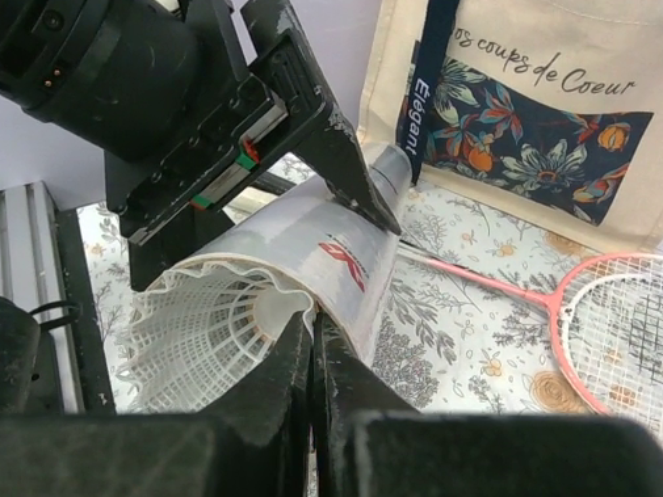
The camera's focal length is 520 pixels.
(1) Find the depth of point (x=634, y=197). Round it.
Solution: 0.48 m.
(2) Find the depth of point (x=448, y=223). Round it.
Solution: 0.55 m.
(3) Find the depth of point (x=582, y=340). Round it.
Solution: 0.46 m.
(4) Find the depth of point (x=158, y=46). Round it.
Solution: 0.17 m.
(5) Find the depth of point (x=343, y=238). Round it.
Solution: 0.18 m.
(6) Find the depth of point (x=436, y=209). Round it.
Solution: 0.57 m.
